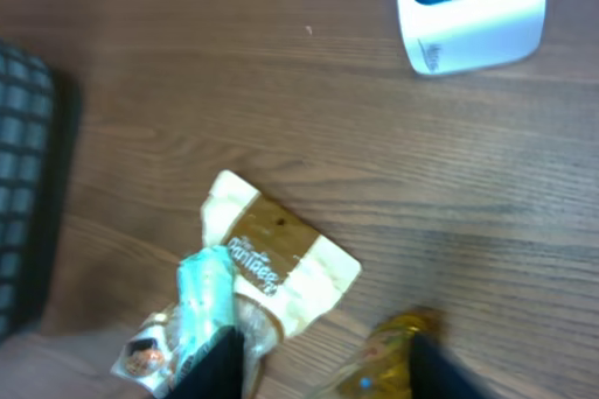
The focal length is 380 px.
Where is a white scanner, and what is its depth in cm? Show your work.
Pixel: (465, 35)
Endpoints: (403, 37), (540, 37)
Span in the image = 540 - 403 = 137 px
Actual span ≈ 9.2 cm
Distance from the camera = focal length × actual span / span in the image = 380 × 9.2 / 137 = 25.5 cm
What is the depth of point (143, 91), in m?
0.424
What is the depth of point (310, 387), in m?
0.331
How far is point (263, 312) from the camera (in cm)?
30.4
